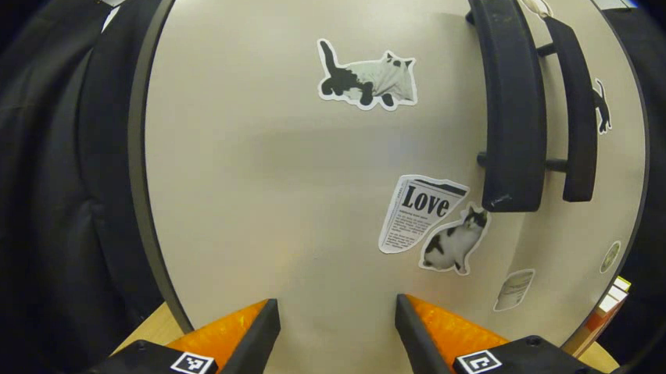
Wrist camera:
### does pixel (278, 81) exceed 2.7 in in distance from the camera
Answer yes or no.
Yes

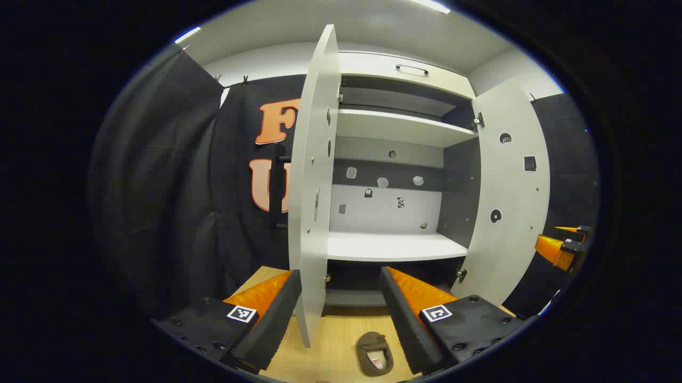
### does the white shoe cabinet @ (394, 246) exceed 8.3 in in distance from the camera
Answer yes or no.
Yes

